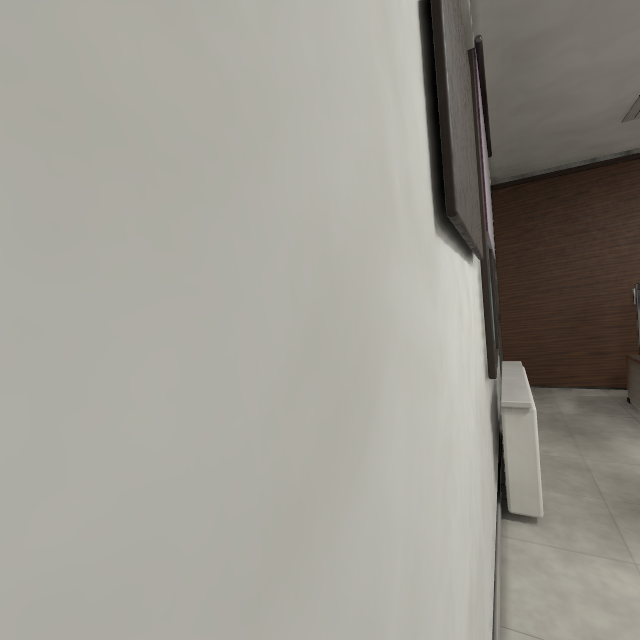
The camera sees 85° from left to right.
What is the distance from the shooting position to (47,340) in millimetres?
99

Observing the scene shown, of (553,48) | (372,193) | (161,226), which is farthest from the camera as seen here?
(553,48)

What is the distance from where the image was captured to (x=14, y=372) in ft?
0.303

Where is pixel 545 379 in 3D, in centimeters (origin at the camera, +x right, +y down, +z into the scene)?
(310.8, 82.0, 475.4)

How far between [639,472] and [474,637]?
2.518 metres

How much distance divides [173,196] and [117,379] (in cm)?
7.5

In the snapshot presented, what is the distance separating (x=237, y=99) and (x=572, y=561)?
240.7 cm

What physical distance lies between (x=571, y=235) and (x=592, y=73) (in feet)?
7.659

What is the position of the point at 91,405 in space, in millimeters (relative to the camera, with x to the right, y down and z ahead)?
(-72, 27, 109)

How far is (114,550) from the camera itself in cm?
11.2

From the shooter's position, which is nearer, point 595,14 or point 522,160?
point 595,14

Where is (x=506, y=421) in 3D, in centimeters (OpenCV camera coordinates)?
(109.6, 59.7, 202.8)

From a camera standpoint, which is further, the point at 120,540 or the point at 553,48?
the point at 553,48

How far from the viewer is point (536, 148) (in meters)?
3.975

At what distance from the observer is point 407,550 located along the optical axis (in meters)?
0.400

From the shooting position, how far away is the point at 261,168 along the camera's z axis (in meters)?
0.196

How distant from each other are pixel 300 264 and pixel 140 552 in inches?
6.55

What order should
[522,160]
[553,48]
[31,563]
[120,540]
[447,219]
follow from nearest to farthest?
[31,563]
[120,540]
[447,219]
[553,48]
[522,160]

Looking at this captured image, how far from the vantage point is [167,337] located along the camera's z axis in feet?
0.442

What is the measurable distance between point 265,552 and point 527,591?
2028mm

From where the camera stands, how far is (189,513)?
0.455ft

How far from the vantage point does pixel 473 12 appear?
2.004 metres

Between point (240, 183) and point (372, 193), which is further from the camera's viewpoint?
point (372, 193)
